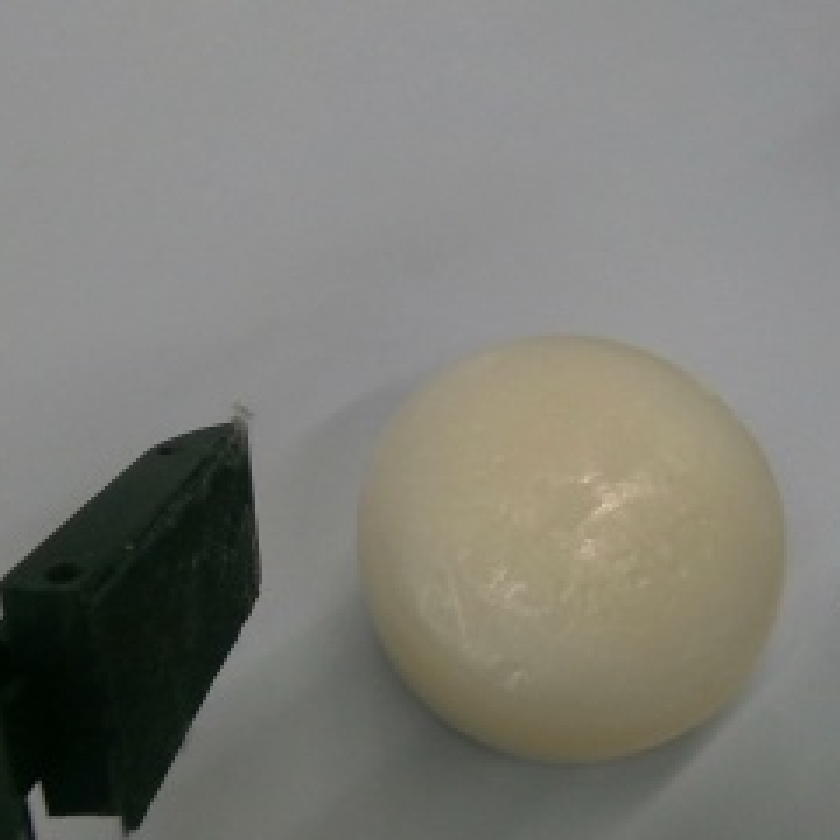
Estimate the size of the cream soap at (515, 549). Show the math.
Actual size ~ 6.7 cm
Opposite edges: (358, 549), (785, 549)
Apparent size = 785 - 358 = 427 px
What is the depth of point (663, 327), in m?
0.174
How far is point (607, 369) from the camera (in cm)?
12.4
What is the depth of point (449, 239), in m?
0.184
